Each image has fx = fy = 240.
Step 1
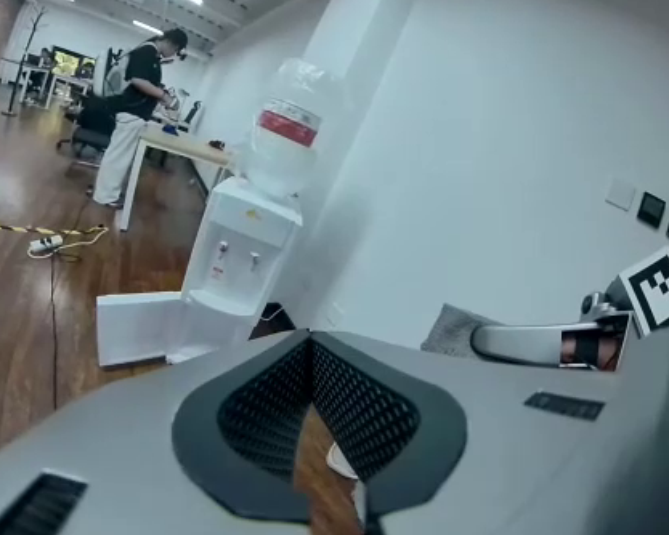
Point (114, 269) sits 1.13 metres from the camera.
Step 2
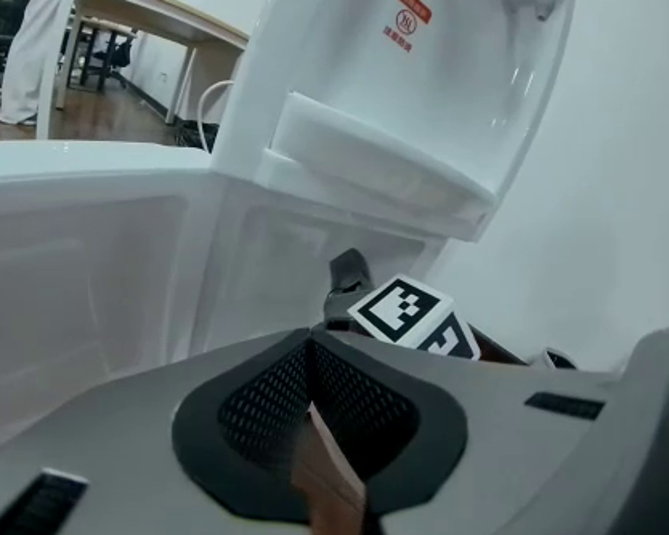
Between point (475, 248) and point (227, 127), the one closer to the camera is point (227, 127).
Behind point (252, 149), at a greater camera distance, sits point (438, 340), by 0.06 metres.
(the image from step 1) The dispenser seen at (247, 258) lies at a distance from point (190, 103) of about 4.41 metres.
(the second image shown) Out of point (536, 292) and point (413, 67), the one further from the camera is point (536, 292).
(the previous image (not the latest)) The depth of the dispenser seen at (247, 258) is 0.78 metres.
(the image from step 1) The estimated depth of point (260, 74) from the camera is 1.92 metres.
